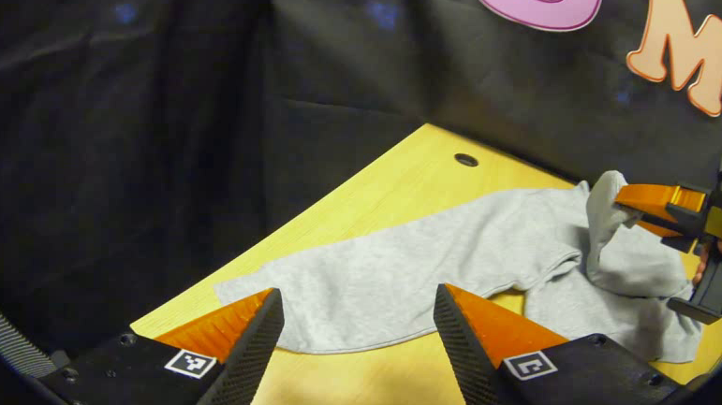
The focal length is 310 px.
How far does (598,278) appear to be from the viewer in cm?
29.4

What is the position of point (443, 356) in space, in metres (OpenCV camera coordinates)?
(0.073, 0.163, 0.234)

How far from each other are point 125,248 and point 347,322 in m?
0.455

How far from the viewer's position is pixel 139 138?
381 millimetres

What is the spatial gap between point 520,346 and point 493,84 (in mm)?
611

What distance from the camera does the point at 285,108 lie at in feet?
2.127

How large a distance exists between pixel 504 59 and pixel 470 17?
12.3 centimetres

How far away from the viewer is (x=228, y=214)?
27.72 inches

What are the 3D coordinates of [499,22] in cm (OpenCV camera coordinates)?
(28.2, -39.9, 45.0)

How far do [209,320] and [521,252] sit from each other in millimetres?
376

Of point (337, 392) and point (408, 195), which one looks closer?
point (337, 392)

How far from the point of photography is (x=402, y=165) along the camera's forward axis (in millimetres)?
518

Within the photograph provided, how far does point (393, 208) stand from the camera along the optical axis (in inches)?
16.50

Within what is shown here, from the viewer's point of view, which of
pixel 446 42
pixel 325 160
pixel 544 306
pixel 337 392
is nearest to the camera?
pixel 337 392

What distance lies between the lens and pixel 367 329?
0.819 ft

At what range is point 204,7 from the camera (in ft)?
1.154

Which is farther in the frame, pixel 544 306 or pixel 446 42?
pixel 446 42

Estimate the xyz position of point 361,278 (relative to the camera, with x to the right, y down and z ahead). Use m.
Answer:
(0.001, 0.090, 0.304)

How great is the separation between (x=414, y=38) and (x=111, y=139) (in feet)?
2.031

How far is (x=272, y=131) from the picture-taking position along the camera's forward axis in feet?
2.254

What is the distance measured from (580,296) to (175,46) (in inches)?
28.52

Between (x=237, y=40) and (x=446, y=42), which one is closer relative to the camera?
(x=237, y=40)

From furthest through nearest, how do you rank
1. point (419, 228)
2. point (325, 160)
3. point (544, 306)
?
1. point (325, 160)
2. point (419, 228)
3. point (544, 306)
